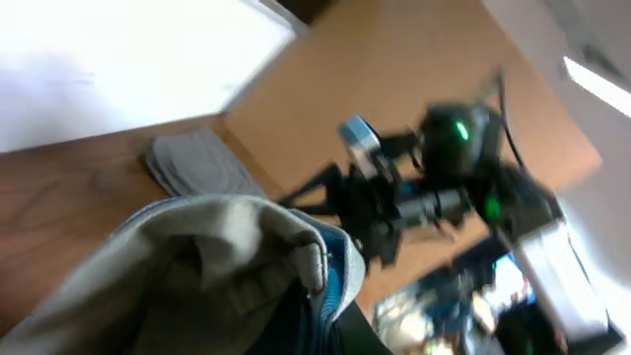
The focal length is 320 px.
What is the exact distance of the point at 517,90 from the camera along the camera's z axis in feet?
2.787

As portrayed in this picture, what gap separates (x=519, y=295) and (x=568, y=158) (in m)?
0.588

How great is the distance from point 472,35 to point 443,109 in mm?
687

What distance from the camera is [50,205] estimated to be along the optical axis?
44.8cm

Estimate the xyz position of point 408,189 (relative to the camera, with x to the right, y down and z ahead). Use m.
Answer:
(0.088, 0.011, 0.312)

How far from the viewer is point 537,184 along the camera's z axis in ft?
1.082

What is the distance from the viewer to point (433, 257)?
0.937 m

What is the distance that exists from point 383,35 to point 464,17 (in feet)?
0.700

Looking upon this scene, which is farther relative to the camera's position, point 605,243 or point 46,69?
point 605,243

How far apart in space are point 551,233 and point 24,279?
600mm

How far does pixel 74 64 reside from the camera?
0.399m

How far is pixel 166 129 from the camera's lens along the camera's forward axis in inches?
30.41

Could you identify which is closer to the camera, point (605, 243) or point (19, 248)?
point (19, 248)

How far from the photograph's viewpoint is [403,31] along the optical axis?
0.871 meters

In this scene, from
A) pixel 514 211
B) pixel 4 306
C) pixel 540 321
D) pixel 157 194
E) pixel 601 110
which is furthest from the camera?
pixel 601 110

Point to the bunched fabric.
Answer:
[197,266]

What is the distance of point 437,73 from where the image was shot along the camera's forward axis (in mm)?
877

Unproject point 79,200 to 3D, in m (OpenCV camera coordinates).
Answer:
(-0.367, 0.034, 0.486)
